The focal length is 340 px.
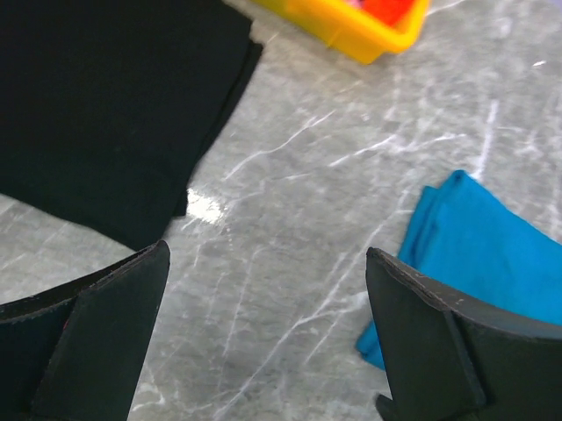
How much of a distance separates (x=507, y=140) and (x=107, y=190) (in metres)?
0.422

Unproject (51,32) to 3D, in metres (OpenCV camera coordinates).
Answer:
(-0.178, -0.141, 0.265)

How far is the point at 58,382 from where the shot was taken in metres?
0.077

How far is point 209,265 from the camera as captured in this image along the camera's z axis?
0.970 ft

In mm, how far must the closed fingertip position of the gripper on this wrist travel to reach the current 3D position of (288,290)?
170

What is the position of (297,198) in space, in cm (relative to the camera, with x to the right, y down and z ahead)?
(1.6, -1.3, 32.1)

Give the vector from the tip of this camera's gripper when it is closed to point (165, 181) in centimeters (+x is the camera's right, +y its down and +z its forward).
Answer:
(-8.5, -4.3, 12.3)

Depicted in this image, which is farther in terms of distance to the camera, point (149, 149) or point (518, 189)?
point (518, 189)

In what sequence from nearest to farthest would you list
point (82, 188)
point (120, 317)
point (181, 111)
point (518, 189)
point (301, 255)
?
point (120, 317) < point (82, 188) < point (181, 111) < point (301, 255) < point (518, 189)

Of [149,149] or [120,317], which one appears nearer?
[120,317]

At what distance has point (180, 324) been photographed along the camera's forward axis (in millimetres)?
285

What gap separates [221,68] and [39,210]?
186 millimetres

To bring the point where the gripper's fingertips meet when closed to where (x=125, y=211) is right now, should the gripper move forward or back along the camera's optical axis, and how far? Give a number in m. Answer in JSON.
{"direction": "forward", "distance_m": 0.112}

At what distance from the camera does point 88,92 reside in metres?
0.266

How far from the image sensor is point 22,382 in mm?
66

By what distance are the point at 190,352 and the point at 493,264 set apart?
1.007ft

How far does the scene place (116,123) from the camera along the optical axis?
26.8 cm

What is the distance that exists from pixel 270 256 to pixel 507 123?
0.321m

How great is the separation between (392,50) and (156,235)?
0.256 meters

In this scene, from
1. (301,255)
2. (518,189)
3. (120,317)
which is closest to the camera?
(120,317)

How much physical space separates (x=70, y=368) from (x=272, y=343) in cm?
23.9

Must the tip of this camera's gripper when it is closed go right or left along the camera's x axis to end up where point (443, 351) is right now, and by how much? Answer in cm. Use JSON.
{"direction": "right", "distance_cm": 4.4}

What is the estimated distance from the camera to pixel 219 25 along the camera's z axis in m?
0.293

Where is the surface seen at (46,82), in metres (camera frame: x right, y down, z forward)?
(-0.178, -0.099, 0.260)

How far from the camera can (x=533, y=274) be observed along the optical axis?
370 millimetres

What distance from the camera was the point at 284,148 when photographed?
32.3 centimetres

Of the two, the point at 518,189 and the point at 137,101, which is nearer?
the point at 137,101
